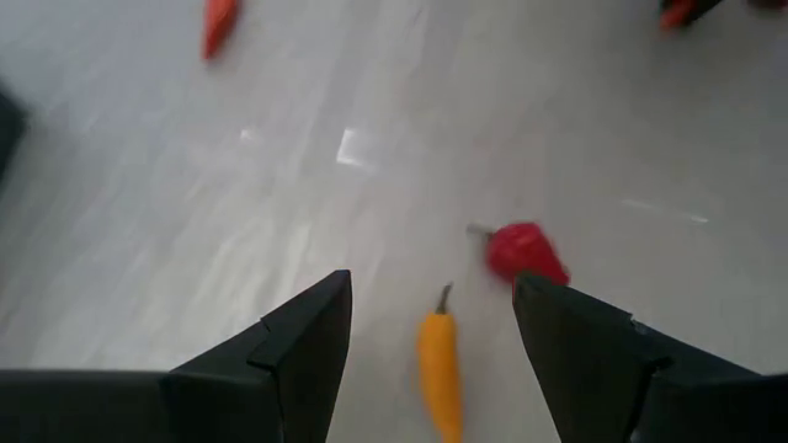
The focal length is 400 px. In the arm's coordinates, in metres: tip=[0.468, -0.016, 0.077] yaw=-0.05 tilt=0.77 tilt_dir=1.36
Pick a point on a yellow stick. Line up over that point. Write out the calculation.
Yellow stick: at (440, 372)
Where the gripper would land: (397, 333)
Gap right in the image ≈ 0.016 m
Gap up in the image ≈ -0.016 m
Image right, in the arm's axes = (cos(yaw), sin(yaw)) = (cos(-0.05), sin(-0.05)) = (0.999, -0.050)
Image up, in the arm's axes = (-sin(yaw), cos(yaw)) = (0.050, 0.999)
Move = gap right × image right + gap up × image up = 0.016 × (0.999, -0.050) + (-0.016) × (0.050, 0.999) = (0.015, -0.017) m
Target = tip + move = (0.468, -0.016) + (0.015, -0.017) = (0.483, -0.033) m
Distance to move = √(0.015² + (-0.017)²) = 0.023 m
Lined up before moving (within 0.02 m)? 0.023 ≥ 0.02, so no
